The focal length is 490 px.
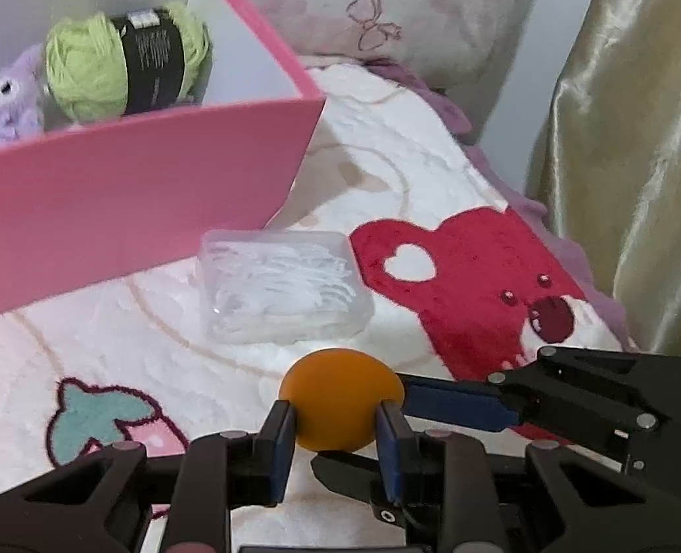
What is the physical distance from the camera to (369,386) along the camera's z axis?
0.518 feet

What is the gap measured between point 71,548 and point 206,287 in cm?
19.5

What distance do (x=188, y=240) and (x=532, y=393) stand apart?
0.193 metres

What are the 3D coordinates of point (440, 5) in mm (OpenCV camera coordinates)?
(105, -285, 452)

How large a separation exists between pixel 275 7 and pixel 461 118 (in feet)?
0.648

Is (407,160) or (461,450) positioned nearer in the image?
(461,450)

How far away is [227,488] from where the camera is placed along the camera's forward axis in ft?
0.282

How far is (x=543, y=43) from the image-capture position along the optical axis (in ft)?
2.479

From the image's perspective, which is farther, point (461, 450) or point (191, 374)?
point (191, 374)

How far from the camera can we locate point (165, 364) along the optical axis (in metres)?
0.235

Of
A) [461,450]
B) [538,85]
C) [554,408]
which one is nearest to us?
[461,450]

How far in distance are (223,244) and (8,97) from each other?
0.586 feet

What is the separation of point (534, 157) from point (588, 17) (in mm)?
304

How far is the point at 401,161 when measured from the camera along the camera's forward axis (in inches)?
15.03

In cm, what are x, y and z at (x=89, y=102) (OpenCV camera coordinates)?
(-16.4, -11.6, 27.8)

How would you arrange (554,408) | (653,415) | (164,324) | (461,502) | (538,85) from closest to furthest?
(461,502) < (653,415) < (554,408) < (164,324) < (538,85)

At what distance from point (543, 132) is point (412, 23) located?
43.5 cm

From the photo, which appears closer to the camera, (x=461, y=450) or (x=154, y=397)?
(x=461, y=450)

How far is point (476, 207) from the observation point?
380mm

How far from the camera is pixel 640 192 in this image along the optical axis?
61.3 centimetres

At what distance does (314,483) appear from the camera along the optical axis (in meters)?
0.222

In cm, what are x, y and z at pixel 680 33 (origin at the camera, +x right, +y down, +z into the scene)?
(43.8, -32.0, 46.1)

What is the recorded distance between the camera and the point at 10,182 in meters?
0.159
